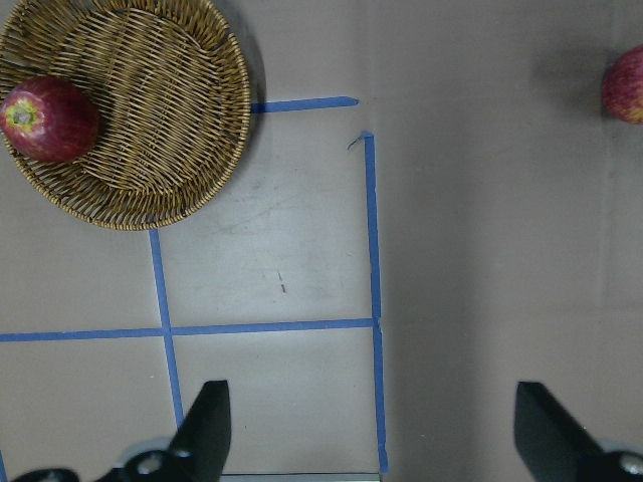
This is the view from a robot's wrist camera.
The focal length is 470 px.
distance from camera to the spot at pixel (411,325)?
52.3 cm
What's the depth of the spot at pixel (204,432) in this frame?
11.4 cm
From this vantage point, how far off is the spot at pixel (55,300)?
53.7 cm
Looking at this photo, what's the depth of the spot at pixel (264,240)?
50.9 cm
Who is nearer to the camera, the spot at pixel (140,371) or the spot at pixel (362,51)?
The spot at pixel (362,51)
